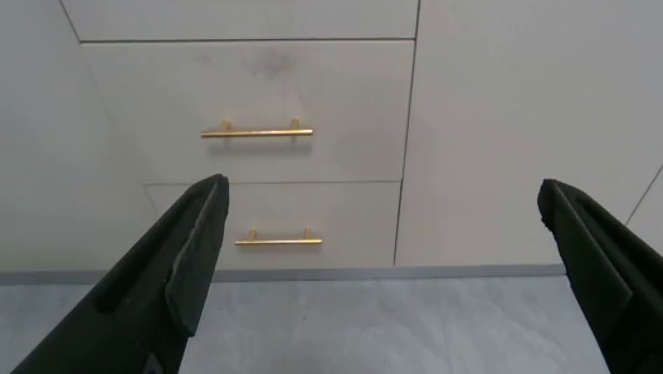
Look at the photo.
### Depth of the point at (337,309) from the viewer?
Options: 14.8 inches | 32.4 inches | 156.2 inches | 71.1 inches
32.4 inches

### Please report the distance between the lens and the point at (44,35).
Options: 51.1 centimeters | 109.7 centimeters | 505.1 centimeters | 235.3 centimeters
51.1 centimeters

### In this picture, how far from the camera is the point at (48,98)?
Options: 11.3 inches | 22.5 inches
22.5 inches

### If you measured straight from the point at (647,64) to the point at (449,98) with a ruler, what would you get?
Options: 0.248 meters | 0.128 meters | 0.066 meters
0.248 meters

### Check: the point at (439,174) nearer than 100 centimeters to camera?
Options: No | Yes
Yes

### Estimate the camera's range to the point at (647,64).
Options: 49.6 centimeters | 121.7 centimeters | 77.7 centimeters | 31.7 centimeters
49.6 centimeters

